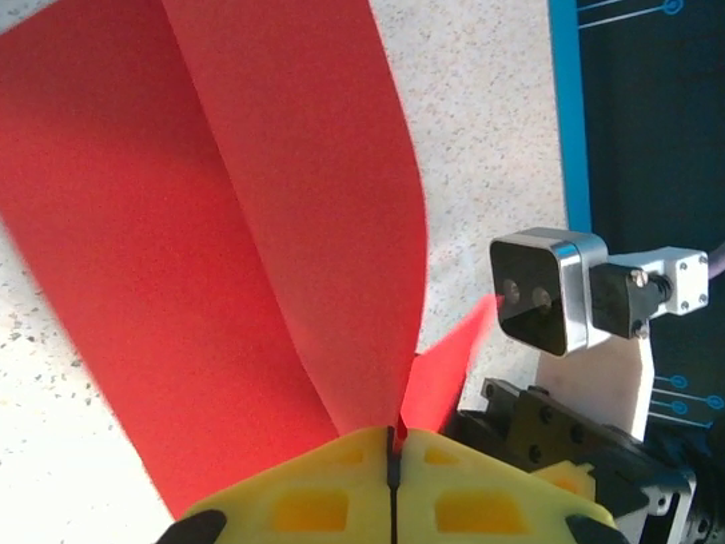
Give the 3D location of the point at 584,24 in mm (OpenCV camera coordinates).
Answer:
(248, -276, 561)

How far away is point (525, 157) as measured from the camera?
1.607ft

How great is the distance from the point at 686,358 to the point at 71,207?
25.64 inches

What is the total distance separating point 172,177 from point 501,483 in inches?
7.70

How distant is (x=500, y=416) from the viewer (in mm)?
223

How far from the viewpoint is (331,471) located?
0.073 m

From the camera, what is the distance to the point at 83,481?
238mm

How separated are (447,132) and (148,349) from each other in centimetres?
27.6

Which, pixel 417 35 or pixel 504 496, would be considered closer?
pixel 504 496

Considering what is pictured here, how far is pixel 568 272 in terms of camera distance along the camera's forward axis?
0.171 m

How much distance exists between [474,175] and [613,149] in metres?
0.257

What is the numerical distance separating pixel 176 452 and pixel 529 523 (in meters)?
0.215

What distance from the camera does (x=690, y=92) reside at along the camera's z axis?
0.515m

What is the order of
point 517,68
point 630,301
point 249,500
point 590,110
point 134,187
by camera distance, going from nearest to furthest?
point 249,500 < point 630,301 < point 134,187 < point 517,68 < point 590,110

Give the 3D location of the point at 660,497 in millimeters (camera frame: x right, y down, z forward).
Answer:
(82, 62, 139)

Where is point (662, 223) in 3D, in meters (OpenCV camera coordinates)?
(0.343, -0.055, 0.574)

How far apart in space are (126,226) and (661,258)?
0.676 ft

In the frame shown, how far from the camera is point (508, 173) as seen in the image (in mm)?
470

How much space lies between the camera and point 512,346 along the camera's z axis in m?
0.501

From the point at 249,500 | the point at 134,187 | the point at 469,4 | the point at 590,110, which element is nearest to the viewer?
the point at 249,500

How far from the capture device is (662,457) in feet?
0.544

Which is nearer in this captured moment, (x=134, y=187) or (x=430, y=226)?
(x=134, y=187)
